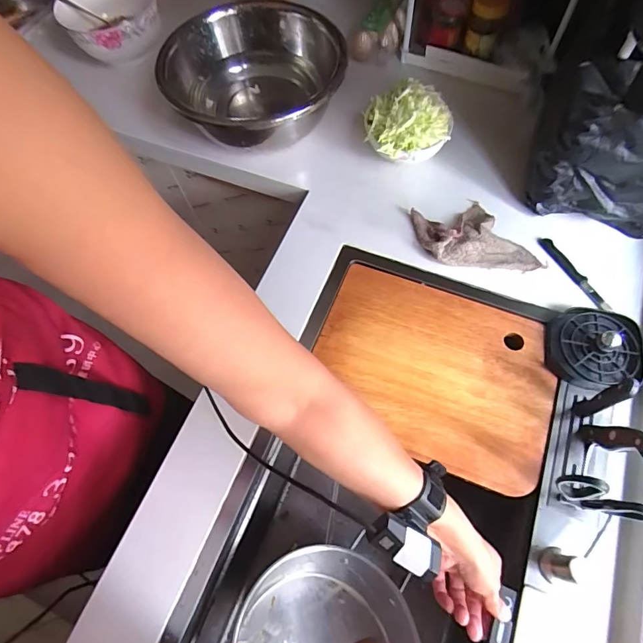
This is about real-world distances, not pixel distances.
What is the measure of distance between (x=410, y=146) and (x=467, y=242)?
0.19 metres

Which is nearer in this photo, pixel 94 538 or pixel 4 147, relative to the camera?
pixel 4 147

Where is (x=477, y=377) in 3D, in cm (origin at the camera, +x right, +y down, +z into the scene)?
(22.9, 8.1, 59.4)

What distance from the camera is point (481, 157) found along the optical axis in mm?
791

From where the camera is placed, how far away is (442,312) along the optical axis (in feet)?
2.10

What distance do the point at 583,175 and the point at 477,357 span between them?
0.32m

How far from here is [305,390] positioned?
0.33m

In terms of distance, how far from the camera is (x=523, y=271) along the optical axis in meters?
0.65

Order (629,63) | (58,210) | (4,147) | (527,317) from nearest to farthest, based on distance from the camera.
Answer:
(4,147) → (58,210) → (629,63) → (527,317)

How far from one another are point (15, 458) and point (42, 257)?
0.32 metres

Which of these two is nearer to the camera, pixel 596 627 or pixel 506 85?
pixel 596 627

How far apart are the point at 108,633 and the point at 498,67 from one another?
3.587ft

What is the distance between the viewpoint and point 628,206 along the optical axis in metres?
0.62

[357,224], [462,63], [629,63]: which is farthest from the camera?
[462,63]

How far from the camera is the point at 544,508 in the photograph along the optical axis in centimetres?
52.1

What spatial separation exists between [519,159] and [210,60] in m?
0.65

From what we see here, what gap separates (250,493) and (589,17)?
3.053 feet

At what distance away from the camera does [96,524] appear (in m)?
0.64

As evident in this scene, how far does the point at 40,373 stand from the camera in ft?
1.43

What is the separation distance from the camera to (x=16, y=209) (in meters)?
0.17

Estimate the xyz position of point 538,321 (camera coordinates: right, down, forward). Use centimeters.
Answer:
(33.2, 0.0, 61.8)

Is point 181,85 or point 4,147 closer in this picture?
point 4,147

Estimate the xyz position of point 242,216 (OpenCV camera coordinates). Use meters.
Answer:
(-0.180, -0.241, 0.950)
